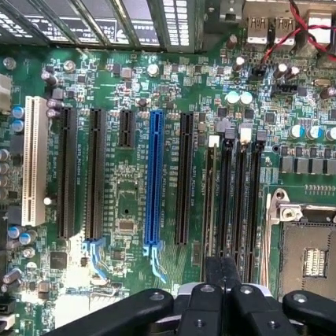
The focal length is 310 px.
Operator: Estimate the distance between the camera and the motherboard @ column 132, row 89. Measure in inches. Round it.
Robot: roughly 8 in
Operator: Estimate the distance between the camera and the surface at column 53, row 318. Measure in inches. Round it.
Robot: roughly 9 in
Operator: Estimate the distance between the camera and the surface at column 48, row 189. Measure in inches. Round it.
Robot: roughly 9 in
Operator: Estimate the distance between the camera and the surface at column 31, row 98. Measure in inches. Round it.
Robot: roughly 8 in
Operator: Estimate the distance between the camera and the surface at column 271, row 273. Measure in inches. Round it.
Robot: roughly 8 in
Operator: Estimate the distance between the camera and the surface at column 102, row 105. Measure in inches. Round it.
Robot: roughly 8 in
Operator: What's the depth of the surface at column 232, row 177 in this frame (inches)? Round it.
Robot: roughly 8 in
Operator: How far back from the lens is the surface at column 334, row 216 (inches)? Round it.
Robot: roughly 8 in
